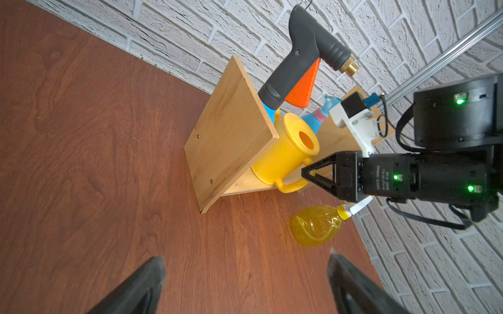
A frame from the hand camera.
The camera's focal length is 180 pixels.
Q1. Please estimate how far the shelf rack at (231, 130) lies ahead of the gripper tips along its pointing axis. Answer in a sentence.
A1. Along where the gripper points, the separation between its tips and the shelf rack at (231, 130) is 19.7cm.

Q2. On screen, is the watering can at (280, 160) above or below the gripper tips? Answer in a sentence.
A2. The watering can at (280, 160) appears above the gripper tips in the frame.

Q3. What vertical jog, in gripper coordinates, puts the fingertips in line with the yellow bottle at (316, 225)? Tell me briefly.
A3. The gripper should go 23.6cm down.

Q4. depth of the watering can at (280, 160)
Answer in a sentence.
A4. The range from the camera to the watering can at (280, 160) is 34.3cm.

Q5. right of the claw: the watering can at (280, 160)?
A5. yes

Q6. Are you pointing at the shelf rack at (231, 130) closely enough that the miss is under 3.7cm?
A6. yes

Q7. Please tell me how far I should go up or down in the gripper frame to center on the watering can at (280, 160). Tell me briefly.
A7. It's 6.5cm down.

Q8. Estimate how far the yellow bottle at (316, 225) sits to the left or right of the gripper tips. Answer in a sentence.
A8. Measured left/right from the fingertips, the yellow bottle at (316, 225) sits 16.7cm to the right.

